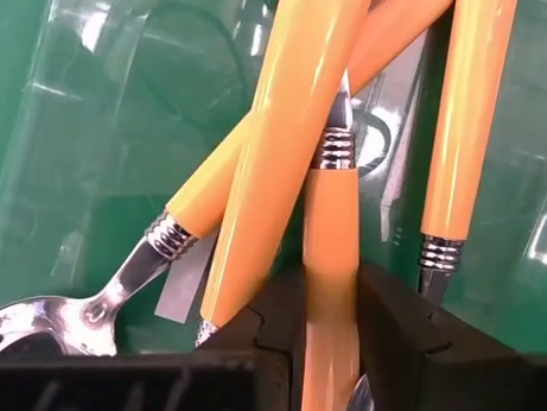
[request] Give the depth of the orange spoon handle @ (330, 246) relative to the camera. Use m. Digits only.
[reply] 0.090
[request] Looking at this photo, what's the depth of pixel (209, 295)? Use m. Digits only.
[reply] 0.090
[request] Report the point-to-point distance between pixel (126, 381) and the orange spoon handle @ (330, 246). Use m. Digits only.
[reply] 0.061
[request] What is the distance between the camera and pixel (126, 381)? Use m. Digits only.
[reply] 0.036
